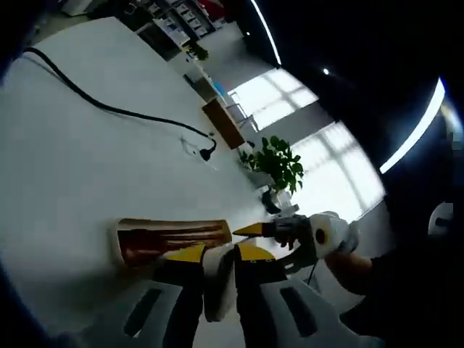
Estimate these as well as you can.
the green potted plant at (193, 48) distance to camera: 2.300 metres.
